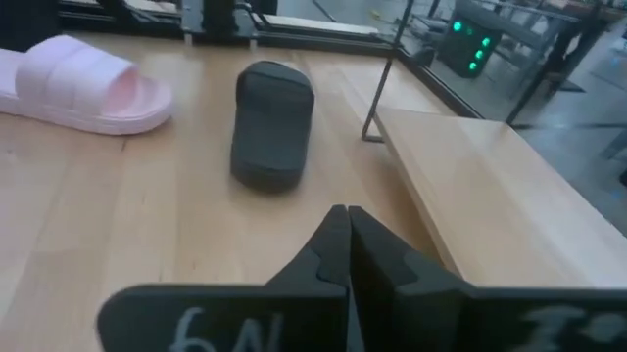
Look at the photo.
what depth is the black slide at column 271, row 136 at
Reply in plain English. The depth of the black slide at column 271, row 136 is 33.4 centimeters.
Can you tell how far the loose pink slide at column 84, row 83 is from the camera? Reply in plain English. The distance between the lens and the loose pink slide at column 84, row 83 is 30.2 centimeters.
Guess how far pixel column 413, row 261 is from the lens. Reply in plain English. In this image, the depth of pixel column 413, row 261 is roughly 6.9 centimeters.
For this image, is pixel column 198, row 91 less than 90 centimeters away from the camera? yes
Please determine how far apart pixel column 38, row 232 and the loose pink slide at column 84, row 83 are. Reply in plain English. The loose pink slide at column 84, row 83 lies at a distance from pixel column 38, row 232 of about 14.8 centimeters.
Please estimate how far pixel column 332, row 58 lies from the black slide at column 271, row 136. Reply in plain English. The Euclidean distance from pixel column 332, row 58 to the black slide at column 271, row 136 measures 34.2 centimeters.
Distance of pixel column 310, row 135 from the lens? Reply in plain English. Looking through the camera, pixel column 310, row 135 is about 39.9 centimeters away.
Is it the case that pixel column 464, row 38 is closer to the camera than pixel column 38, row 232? no
